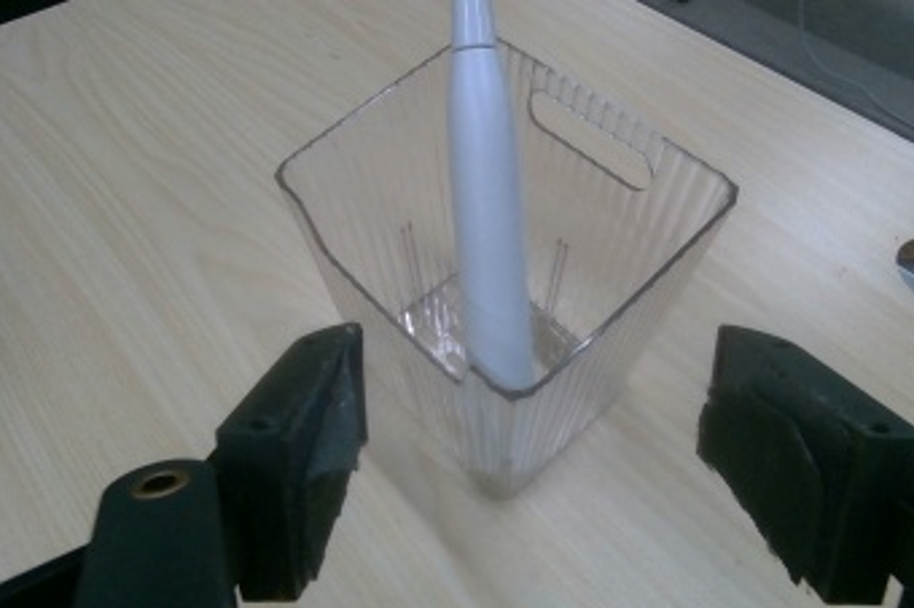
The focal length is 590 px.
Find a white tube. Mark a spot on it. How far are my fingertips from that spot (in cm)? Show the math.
Where the fingertips would meet: at (528, 367), depth: about 11.2 cm
White tube: at (482, 127), depth: about 18.0 cm
Ahead = object depth - fingertip depth = 18.0 - 11.2 = 6.8 cm
Right of the fingertips: about -0.9 cm
Down from the fingertips: about -6.9 cm
Straight-line distance = sqrt(ahead^2 + right^2 + down^2) = sqrt(6.8^2 + (-0.9)^2 + (-6.9)^2) = 9.7 cm
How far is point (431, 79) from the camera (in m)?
0.203
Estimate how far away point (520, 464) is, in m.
0.190
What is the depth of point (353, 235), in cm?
21.9
